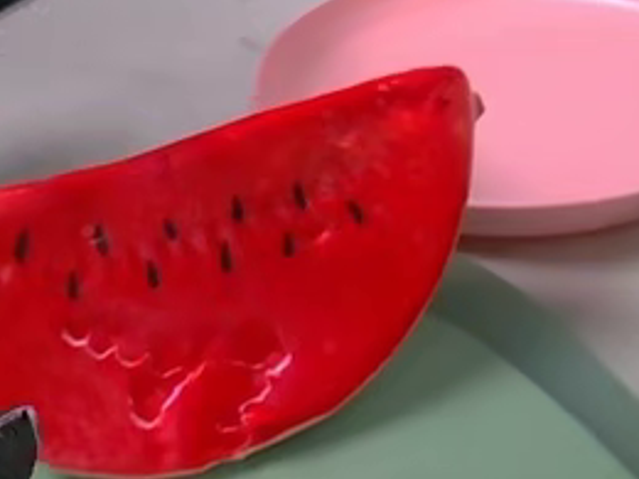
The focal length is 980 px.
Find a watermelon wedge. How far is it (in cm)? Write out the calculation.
Pixel: (183, 298)
Endpoints: (137, 157), (216, 464)
Size in the image = √((216 - 137)² + (464 - 157)²) = 317 px
Real size ≈ 7.9 cm
Depth = focal length × real size / size in the image = 980 × 7.9 / 317 = 24.4 cm
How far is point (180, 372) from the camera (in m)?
0.24
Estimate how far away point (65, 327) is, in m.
0.23
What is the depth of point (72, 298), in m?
0.23
